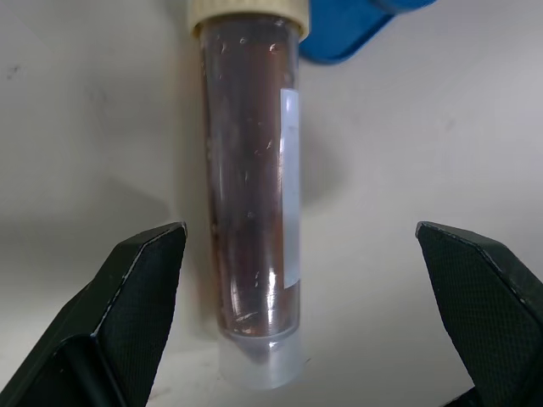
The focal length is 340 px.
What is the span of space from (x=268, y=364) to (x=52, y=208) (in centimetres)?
8.4

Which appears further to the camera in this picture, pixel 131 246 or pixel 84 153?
pixel 84 153

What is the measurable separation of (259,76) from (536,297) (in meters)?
0.079

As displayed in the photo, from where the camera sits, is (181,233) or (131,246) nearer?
(131,246)

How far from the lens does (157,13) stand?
100 millimetres

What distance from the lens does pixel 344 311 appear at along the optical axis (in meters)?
0.136

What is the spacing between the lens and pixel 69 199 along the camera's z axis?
0.332ft

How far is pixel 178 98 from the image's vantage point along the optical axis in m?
0.106

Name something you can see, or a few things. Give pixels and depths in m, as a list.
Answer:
- loose test tube [251,194]: 0.095 m

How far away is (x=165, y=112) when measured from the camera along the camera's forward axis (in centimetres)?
10.5

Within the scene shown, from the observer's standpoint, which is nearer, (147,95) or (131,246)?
(131,246)

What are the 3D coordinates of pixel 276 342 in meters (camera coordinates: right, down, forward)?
(0.001, 0.044, 0.107)

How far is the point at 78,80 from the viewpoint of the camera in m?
0.097

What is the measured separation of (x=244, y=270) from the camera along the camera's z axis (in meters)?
0.101

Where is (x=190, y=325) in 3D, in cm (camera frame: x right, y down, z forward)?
(-3.0, 4.4, 12.1)

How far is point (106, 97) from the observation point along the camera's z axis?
3.92 inches
